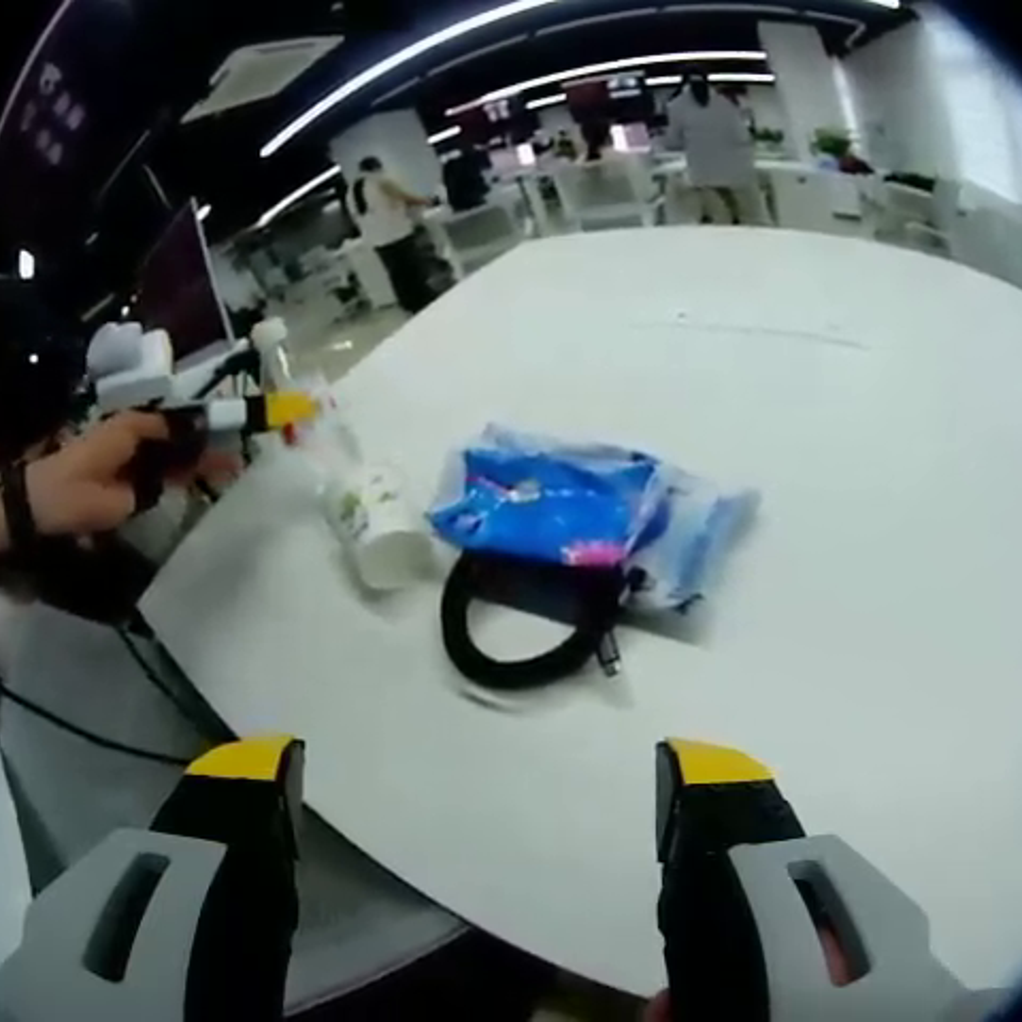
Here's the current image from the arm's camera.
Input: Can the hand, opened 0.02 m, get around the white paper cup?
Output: No
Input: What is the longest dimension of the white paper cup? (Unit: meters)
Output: About 0.094 m
